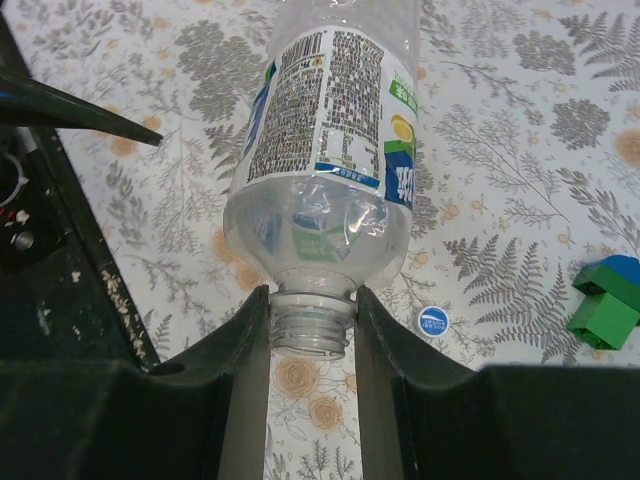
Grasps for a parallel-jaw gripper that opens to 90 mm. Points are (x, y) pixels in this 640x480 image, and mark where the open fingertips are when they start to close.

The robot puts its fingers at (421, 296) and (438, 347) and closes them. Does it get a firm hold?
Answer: Yes

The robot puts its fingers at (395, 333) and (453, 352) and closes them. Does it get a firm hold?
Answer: No

